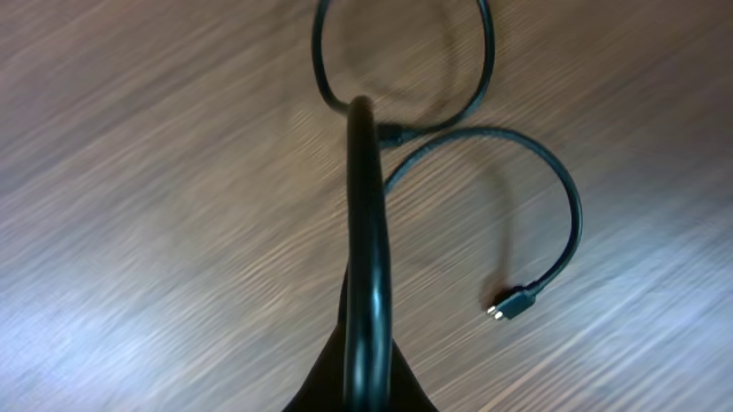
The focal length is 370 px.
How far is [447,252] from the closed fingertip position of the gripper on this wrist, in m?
0.148

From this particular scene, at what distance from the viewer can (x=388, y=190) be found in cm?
23.0

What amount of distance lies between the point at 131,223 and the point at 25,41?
124 mm

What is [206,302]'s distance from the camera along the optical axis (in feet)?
0.723

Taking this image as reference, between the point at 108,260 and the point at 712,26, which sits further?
the point at 712,26

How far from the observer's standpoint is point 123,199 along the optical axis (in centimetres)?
21.9

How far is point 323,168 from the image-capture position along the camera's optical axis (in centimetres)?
22.8

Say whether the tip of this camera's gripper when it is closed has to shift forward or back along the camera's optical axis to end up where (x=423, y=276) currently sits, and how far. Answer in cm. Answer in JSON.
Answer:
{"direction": "forward", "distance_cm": 13.6}

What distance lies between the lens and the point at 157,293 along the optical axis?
0.219m

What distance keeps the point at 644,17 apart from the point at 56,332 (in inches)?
16.53

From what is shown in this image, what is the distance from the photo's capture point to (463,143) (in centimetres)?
23.5

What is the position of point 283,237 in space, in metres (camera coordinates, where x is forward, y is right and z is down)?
(0.225, -0.048, 0.019)

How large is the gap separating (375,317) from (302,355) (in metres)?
0.181

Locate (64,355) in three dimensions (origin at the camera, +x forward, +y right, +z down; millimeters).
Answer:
(213, -173, 87)

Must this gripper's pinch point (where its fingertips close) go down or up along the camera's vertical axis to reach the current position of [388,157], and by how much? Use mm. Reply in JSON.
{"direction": "up", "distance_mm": 65}

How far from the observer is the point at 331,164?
228 millimetres

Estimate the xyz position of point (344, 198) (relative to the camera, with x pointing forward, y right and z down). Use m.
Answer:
(0.228, -0.011, -0.004)

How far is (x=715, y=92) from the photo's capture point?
25.0 centimetres

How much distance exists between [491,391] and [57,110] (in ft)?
1.032

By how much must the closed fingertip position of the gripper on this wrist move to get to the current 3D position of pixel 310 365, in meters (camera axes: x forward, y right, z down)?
(0.129, -0.031, 0.062)

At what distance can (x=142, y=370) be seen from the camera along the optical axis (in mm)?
216

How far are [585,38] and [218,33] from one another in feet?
0.780

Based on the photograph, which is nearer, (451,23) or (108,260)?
(108,260)

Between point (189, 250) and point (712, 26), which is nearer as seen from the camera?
point (189, 250)

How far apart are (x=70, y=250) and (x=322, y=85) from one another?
17.8 centimetres
